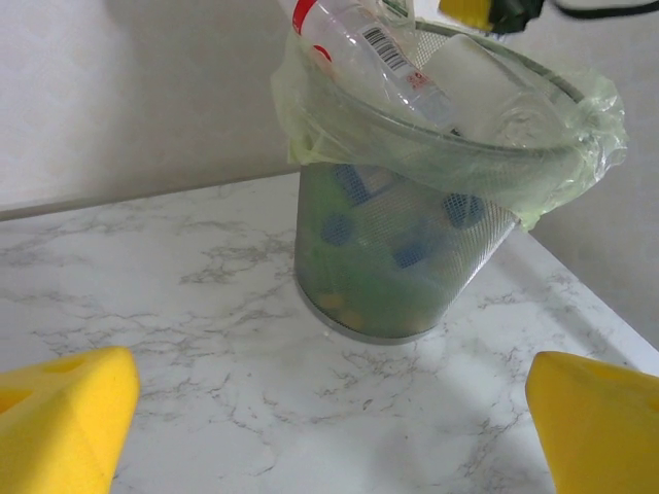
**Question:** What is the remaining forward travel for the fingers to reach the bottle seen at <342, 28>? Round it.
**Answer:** 30 cm.

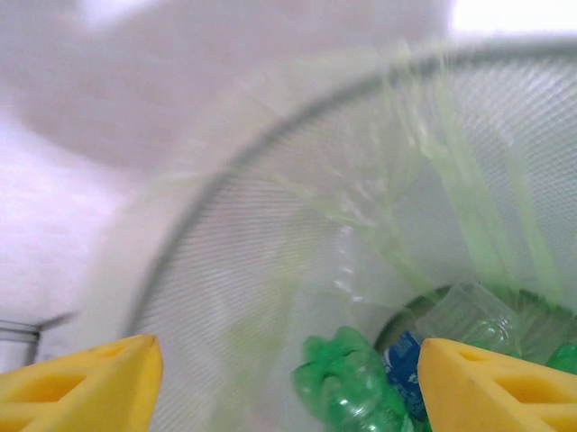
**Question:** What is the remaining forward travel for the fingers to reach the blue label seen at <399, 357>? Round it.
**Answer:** 16 cm.

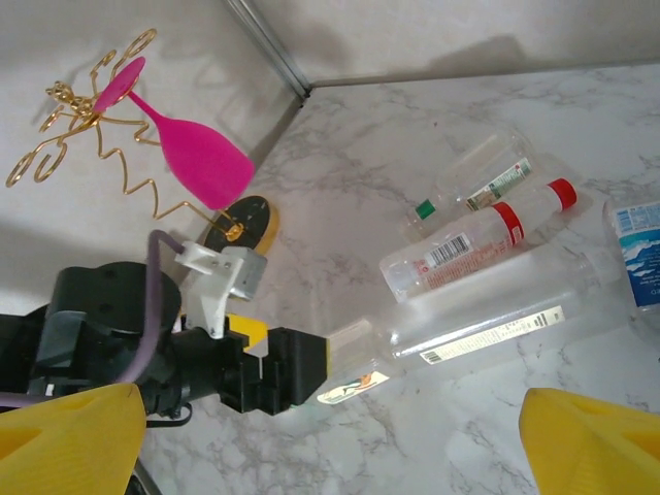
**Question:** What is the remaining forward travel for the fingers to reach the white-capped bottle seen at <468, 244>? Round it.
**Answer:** 29 cm.

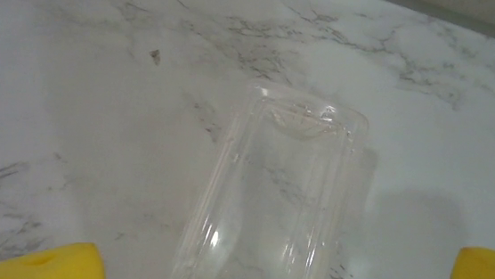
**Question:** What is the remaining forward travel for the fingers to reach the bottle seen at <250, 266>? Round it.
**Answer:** 6 cm.

